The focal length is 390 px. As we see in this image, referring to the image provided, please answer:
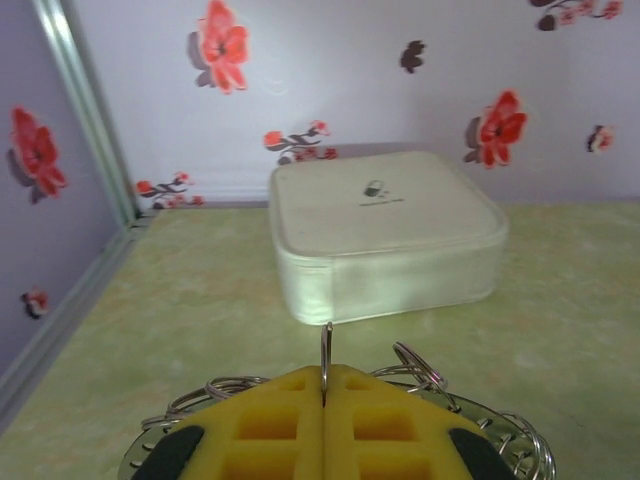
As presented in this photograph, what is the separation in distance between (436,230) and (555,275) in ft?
0.631

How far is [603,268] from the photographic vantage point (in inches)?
19.42

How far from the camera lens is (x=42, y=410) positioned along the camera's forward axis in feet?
1.177

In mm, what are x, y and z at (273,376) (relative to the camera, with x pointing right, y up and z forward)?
(-45, -133, 381)

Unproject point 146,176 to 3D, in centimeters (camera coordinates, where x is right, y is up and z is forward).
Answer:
(-29.3, 10.7, 66.1)

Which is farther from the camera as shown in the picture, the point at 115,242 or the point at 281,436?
the point at 115,242

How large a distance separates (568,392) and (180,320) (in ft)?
1.310

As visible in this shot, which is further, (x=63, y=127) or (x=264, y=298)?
(x=63, y=127)

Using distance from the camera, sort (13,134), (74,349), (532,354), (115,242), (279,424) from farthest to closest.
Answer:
1. (115,242)
2. (13,134)
3. (74,349)
4. (532,354)
5. (279,424)

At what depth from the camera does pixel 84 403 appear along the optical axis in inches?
14.29

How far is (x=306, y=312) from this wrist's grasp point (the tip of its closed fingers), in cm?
33.2

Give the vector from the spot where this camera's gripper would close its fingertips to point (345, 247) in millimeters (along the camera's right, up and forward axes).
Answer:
(24, 22, 300)

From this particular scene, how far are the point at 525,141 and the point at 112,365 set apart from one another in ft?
2.072

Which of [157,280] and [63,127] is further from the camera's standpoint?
[63,127]

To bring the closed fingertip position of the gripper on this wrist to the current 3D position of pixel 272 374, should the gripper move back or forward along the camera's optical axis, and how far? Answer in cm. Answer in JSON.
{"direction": "forward", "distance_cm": 28.7}

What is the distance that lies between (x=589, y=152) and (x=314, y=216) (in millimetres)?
469

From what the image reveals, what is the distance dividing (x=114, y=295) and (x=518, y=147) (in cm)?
61.5

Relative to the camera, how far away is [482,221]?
0.427 metres

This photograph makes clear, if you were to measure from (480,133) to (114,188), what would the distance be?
1.943 ft

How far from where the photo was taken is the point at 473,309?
444 millimetres

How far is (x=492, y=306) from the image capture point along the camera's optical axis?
0.446m

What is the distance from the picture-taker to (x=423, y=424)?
0.066 m

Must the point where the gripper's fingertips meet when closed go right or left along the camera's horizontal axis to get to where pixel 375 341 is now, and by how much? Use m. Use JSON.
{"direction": "right", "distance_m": 0.057}

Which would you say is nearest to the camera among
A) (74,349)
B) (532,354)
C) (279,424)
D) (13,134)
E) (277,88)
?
(279,424)

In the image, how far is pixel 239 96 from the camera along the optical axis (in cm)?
58.1

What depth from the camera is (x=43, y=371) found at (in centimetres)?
40.8

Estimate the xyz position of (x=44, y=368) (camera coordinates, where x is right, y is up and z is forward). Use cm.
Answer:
(-29.3, -13.7, 41.3)
